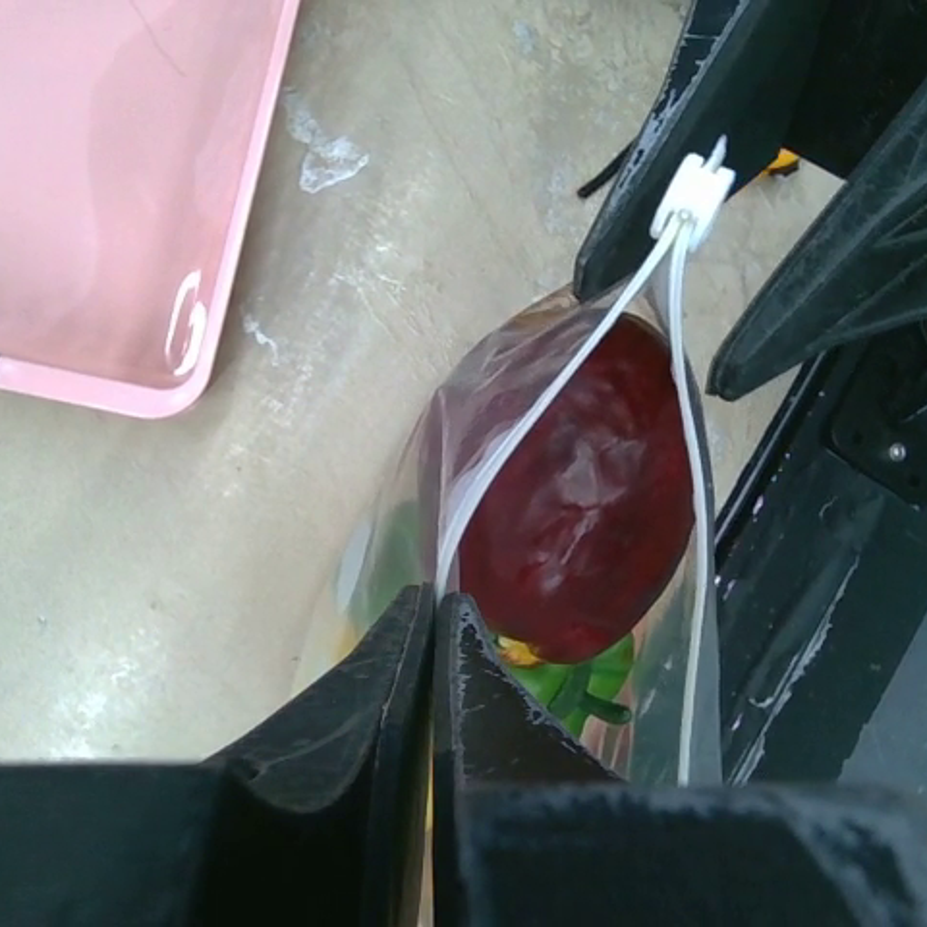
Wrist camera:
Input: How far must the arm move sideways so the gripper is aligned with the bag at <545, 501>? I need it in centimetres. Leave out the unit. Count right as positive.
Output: 1.9
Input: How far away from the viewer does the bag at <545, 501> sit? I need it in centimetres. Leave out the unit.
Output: 15.3
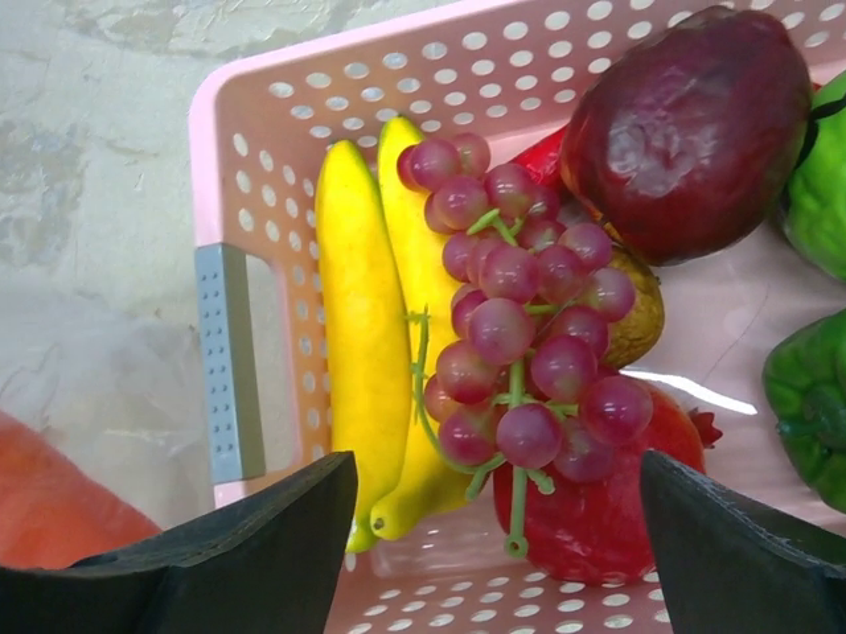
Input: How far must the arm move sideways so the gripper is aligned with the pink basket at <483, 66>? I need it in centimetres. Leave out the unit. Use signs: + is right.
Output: -0.4
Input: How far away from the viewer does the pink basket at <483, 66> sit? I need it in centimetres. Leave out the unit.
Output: 21.8
